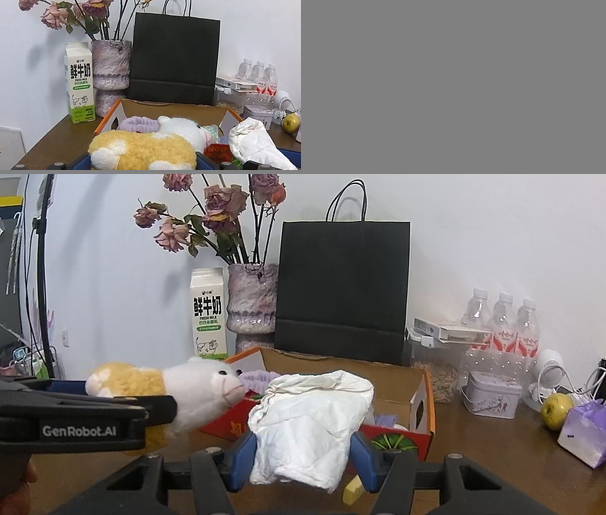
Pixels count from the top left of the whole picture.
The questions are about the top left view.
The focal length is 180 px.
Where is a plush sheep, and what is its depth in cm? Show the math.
Pixel: (144, 162)
Edges: (91, 160), (196, 160)
Span in the image = 196 - 91 = 105 px
True span ~ 7.9 cm
Distance = focal length * true span / span in the image = 180 * 7.9 / 105 = 13.5 cm
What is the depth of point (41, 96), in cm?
67.3
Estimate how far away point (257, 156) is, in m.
0.154
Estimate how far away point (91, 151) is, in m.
0.133
